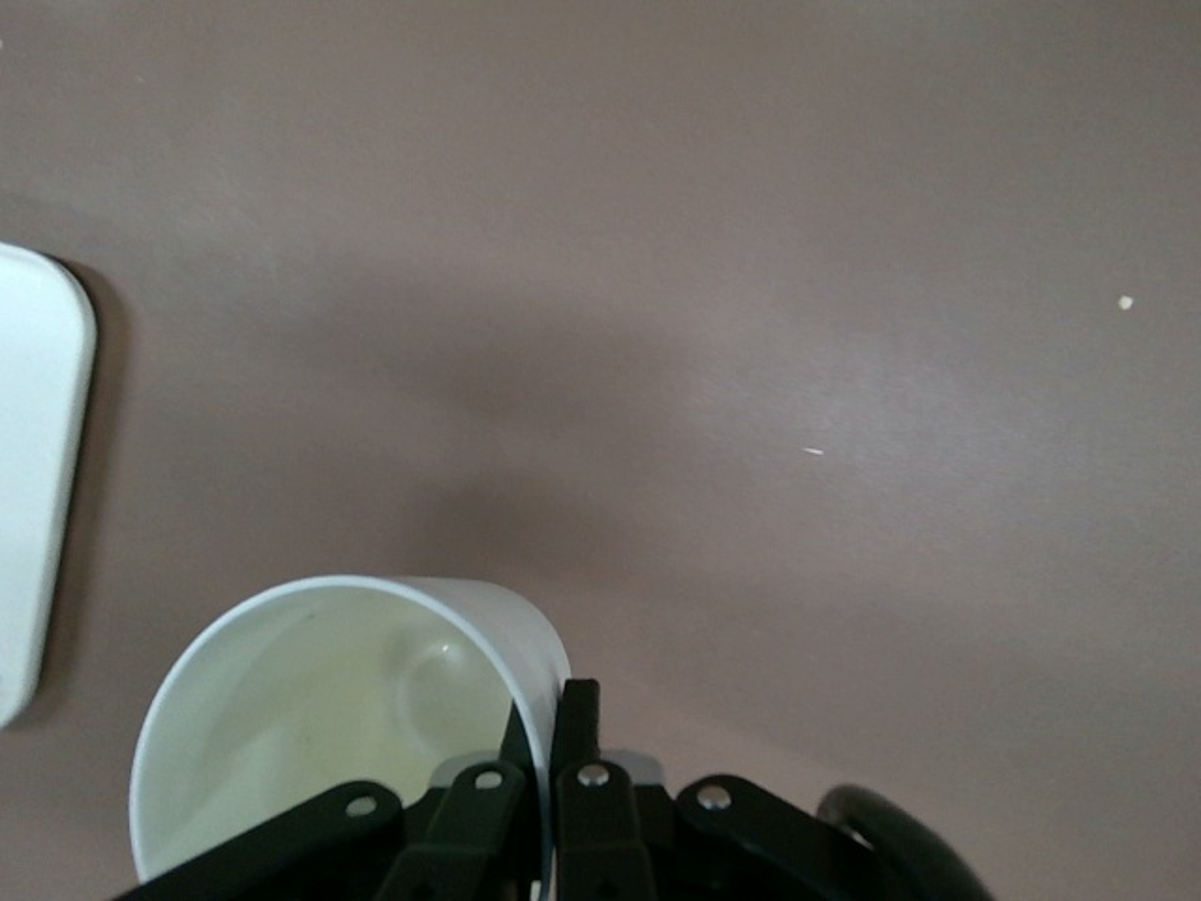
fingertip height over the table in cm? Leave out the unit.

13.6

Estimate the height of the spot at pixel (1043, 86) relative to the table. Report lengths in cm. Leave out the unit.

0.0

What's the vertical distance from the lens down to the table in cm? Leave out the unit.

29.2

